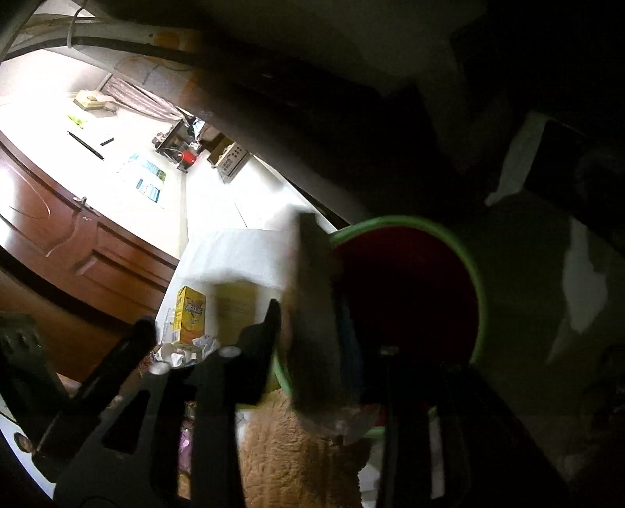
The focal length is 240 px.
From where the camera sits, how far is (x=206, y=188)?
2.305m

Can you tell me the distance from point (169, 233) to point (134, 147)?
1.907 m

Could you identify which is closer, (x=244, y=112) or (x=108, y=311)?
(x=244, y=112)

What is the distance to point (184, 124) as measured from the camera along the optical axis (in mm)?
3335

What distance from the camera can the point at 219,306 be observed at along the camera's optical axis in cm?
43.5

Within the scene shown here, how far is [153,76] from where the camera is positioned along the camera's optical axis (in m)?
0.160

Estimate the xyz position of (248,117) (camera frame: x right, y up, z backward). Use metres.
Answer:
(-0.062, 0.130, -0.213)

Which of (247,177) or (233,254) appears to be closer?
(233,254)

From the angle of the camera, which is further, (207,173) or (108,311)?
(207,173)

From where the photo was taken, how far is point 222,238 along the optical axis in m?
0.560

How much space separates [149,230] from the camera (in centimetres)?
151.1

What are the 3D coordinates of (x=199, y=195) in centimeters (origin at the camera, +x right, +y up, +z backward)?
(-117.7, 54.3, -235.2)

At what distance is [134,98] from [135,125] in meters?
0.497

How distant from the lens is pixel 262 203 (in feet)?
4.673

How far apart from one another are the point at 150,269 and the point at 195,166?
278.2 centimetres

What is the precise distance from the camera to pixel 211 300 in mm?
461

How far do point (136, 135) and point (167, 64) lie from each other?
4.245 meters
